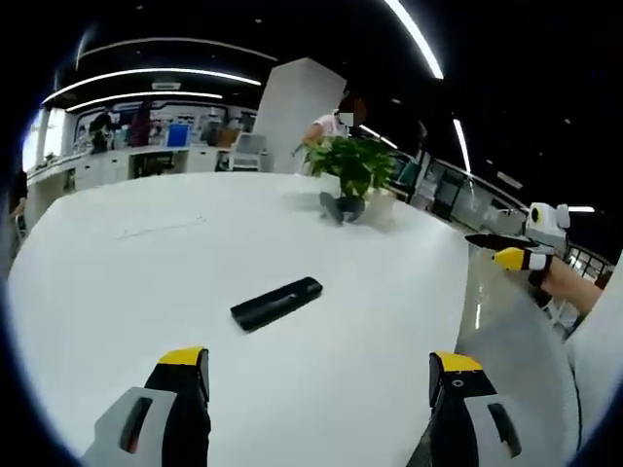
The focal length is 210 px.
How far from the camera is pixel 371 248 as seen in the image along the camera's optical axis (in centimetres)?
56.1

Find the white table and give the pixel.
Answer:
(146, 263)

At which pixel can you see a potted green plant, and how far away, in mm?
(352, 165), 657 mm

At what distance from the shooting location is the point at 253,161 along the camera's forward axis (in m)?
2.384

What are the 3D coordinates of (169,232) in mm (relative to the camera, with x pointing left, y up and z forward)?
(332, 38, 360)

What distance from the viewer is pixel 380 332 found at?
0.953 feet

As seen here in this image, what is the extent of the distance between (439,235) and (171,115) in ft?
19.530

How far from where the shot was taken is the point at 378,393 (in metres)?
0.196

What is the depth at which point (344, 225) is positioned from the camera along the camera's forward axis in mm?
662

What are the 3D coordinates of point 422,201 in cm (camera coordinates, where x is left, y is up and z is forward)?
(-273.6, 128.8, 500.0)

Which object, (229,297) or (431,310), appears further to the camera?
(431,310)

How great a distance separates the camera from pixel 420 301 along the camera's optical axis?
15.41 inches

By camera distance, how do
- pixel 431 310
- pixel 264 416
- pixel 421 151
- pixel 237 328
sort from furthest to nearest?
1. pixel 421 151
2. pixel 431 310
3. pixel 237 328
4. pixel 264 416

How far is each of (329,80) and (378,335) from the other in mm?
3337

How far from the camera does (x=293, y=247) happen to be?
1.479 ft

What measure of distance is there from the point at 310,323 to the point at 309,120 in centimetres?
294.5

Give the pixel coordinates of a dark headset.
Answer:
(341, 207)

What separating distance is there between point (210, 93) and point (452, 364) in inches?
239.63

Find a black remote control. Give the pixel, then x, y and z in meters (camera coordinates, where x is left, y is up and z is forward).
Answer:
(275, 303), at (0.063, -0.074, 0.274)

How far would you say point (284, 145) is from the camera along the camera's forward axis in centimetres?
249.0

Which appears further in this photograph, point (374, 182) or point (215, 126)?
point (215, 126)
